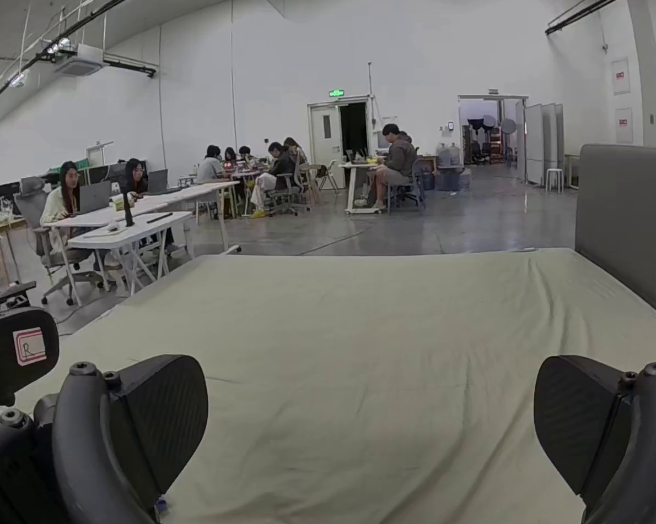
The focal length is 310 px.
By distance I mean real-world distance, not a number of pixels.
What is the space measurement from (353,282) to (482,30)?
23.291 feet

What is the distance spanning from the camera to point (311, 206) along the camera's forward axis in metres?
5.501

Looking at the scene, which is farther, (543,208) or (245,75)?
(245,75)

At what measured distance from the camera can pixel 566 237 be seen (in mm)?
2671

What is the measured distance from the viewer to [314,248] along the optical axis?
3.297 meters

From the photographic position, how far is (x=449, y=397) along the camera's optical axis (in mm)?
604

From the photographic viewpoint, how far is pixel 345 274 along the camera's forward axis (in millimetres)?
1306

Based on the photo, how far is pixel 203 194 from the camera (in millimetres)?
2522

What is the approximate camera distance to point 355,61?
234.41 inches

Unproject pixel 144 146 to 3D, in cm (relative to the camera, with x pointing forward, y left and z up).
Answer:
(799.8, 561.6, 316.5)

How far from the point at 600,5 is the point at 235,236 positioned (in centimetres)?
716.7

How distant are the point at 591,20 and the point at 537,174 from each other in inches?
175.05

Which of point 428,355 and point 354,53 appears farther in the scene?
point 354,53

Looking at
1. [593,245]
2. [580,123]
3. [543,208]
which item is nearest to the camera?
[593,245]

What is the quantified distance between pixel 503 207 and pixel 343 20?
543.7 centimetres

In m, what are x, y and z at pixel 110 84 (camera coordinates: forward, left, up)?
(7.581, 7.374, 5.293)

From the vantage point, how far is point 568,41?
14.457ft

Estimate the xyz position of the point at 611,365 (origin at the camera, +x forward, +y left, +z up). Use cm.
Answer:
(51.8, -65.0, -28.5)

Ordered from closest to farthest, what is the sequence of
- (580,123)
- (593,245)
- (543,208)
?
(593,245) → (543,208) → (580,123)

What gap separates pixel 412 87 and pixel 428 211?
3.430m

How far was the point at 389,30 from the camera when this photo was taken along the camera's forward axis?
18.021ft

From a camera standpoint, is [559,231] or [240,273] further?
[559,231]

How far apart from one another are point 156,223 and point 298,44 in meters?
6.644
